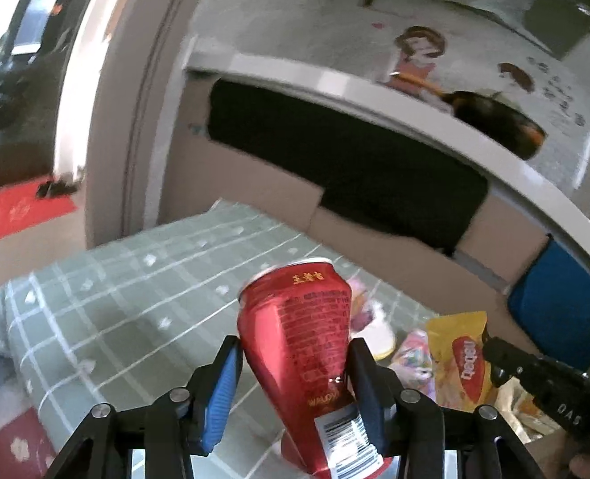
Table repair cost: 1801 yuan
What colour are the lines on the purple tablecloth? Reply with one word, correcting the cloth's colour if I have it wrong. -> Grey-green
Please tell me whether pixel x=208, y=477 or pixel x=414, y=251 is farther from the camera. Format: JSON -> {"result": "pixel x=414, y=251"}
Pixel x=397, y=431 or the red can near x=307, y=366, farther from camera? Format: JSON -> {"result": "red can near x=307, y=366"}
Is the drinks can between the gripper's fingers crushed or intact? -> The can looks intact.
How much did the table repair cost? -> The table repair cost 1801 yuan.
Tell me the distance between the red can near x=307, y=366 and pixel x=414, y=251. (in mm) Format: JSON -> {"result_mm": 457}
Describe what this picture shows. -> A gripper holds a red drinks can over a table with a checked cloth and some colourful packets, with a padded seat back and a wall with painted cartoon figures behind it.
